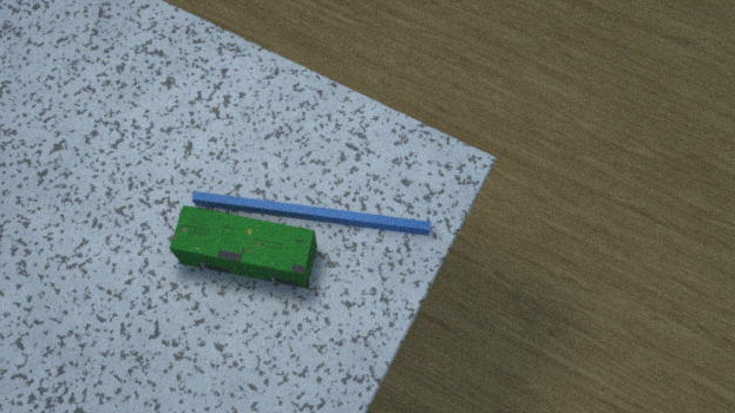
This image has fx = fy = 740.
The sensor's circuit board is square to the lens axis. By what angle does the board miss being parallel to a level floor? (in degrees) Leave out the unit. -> 21
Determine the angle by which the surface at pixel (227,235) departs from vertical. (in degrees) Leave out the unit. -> 90
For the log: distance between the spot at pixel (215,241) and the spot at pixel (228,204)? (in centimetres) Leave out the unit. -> 7.5
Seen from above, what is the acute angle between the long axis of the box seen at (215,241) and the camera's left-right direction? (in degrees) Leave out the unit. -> 11
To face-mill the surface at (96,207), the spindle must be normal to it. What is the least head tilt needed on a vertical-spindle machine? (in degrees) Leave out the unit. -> 0
